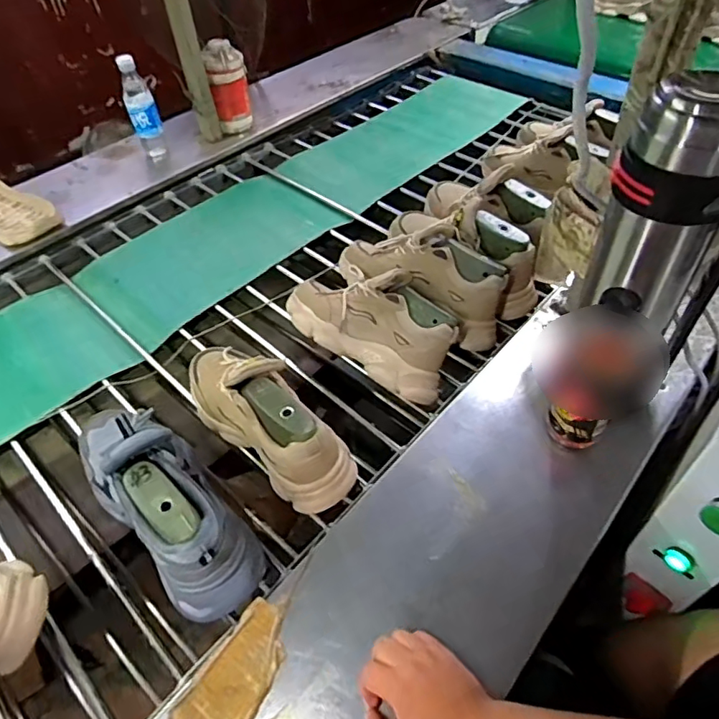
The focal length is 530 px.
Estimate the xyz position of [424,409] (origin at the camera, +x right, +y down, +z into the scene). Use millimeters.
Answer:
(94, 69, 762)

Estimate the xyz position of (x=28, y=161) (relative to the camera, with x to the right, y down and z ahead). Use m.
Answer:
(-1.395, -0.844, 2.262)

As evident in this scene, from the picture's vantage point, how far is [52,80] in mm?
2161

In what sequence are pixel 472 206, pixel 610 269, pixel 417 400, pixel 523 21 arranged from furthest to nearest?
pixel 523 21
pixel 472 206
pixel 417 400
pixel 610 269

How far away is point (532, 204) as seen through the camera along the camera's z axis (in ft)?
2.808

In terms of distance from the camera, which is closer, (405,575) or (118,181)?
(405,575)

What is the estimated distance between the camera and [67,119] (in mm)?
2261

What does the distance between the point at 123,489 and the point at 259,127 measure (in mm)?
1077

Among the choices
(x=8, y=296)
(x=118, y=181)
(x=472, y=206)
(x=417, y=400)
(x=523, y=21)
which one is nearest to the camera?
(x=417, y=400)

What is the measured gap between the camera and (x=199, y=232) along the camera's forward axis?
1.069 metres

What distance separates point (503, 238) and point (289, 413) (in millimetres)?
434

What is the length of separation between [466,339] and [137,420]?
1.537 ft

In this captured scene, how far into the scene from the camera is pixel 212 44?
3.710 feet

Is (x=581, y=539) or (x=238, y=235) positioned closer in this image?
(x=581, y=539)

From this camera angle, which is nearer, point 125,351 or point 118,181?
point 125,351

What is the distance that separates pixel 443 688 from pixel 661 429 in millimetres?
443

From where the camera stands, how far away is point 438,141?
130.6cm

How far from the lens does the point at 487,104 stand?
4.780 feet

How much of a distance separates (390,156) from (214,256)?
52.4 cm

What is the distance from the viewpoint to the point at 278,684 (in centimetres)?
53.7

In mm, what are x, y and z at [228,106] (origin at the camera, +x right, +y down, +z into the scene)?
(-299, -583, 1204)

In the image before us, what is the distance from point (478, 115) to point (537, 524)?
1.169 m

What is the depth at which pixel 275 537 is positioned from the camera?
978 mm
